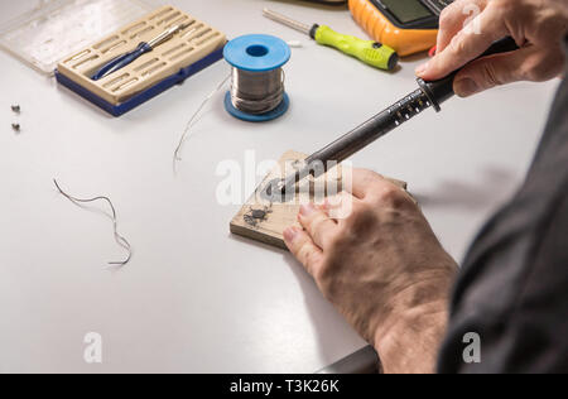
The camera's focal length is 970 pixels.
What distance separates the soldering iron at <379, 126> from the camera, in cm? Digits only.
=> 64.0
Say whether the blue spool of solder at <256, 62> sits closer to the lens than the point at <105, 331> does.
=> no
What is the depth value of the point at <23, 240>, in cm? Digits only.
=> 61.2
Which is at less depth: the point at <136, 307> or the point at <505, 142>?
=> point at <136, 307>
Between the blue spool of solder at <256, 62> and the soldering iron at <379, 126>, how far is it, in cm? Digits only.
=> 10.2
dist the point at <136, 307> to the point at <23, 240>, in cm? Digits only.
=> 9.1
